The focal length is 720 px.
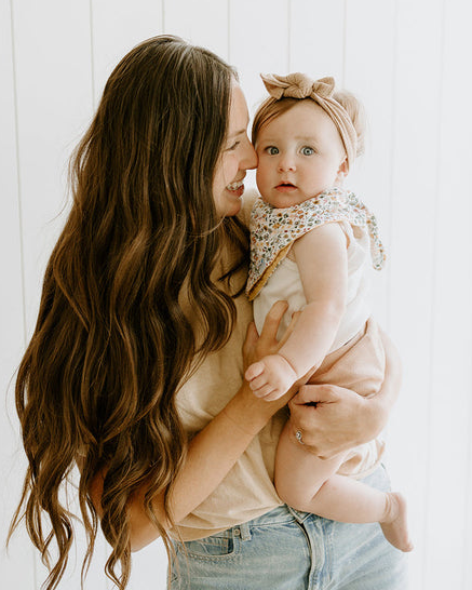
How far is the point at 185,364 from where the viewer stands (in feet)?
3.57

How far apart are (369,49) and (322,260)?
847 mm

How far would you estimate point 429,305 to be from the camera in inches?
75.5

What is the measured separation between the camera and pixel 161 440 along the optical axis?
1.09 meters

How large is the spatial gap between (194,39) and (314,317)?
2.54ft

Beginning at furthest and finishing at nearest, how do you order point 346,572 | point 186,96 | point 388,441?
point 388,441
point 346,572
point 186,96

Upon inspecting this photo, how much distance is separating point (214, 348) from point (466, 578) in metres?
1.44

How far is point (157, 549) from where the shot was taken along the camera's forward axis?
1.69 meters

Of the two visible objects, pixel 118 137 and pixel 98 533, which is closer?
pixel 118 137

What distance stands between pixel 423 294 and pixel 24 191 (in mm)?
1055

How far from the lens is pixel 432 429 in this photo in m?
1.99

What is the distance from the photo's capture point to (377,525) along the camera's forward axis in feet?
4.26

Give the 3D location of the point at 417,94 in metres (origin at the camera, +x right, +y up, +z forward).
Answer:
(0.46, 0.51, 1.80)

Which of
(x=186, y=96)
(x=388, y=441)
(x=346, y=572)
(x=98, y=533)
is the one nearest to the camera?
(x=186, y=96)

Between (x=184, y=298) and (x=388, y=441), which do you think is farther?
(x=388, y=441)

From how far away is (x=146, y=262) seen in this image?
42.5 inches

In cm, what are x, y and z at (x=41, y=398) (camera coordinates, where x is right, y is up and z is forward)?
(-31, -17, 116)

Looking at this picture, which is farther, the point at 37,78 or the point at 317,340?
the point at 37,78

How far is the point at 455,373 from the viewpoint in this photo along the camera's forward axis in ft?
6.53

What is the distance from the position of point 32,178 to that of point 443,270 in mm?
1087

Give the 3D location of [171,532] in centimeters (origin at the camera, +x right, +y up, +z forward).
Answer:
(-10, -38, 116)

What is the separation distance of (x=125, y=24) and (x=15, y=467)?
0.96m

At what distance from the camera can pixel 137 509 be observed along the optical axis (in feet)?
3.74
